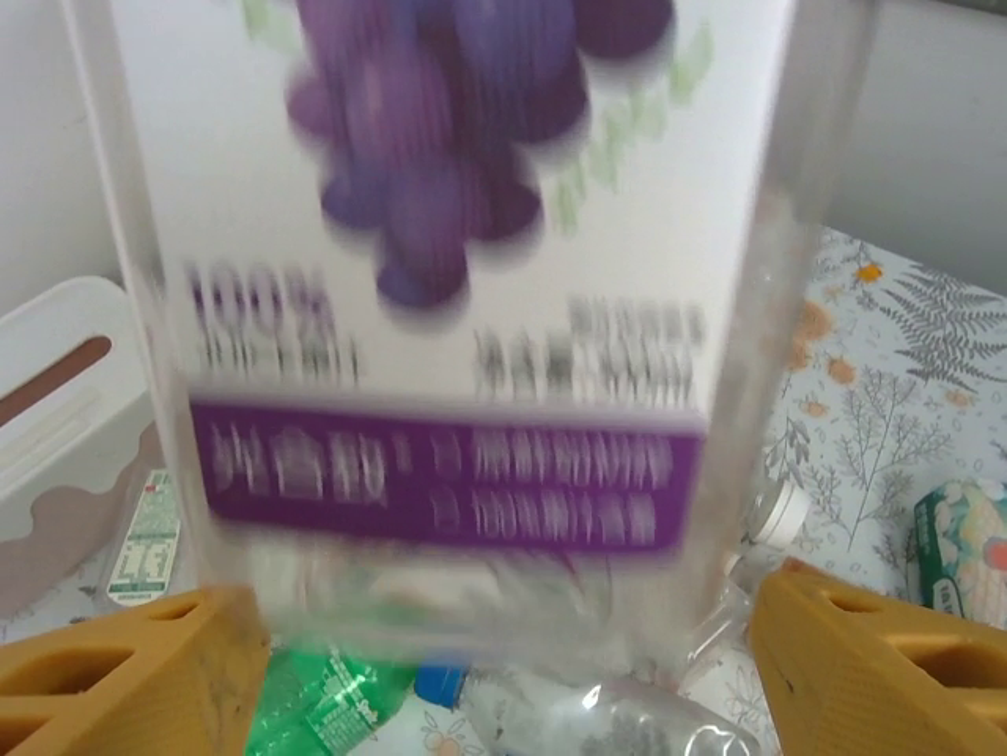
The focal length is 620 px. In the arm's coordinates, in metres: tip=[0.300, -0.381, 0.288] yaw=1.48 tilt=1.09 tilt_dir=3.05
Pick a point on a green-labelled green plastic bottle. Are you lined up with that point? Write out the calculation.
Green-labelled green plastic bottle: pixel (323, 701)
Spot straight below the gripper: below the image
Error right in the image ≈ -0.092 m
Error up in the image ≈ 0.025 m
Image right, in the arm's axes = (cos(yaw), sin(yaw)) = (cos(1.48), sin(1.48)) = (0.091, 0.996)
Image up, in the arm's axes = (-sin(yaw), cos(yaw)) = (-0.996, 0.091)
Move = error right * image right + error up * image up = -0.092 * (0.091, 0.996) + 0.025 * (-0.996, 0.091) = (-0.033, -0.089) m
Goal = tip + move = (0.300, -0.381) + (-0.033, -0.089) = (0.267, -0.470) m
Distance to move = sqrt((-0.033)^2 + (-0.089)^2) = 0.095 m
Lined up (within 0.02 m)? 0.095 >= 0.02, so no
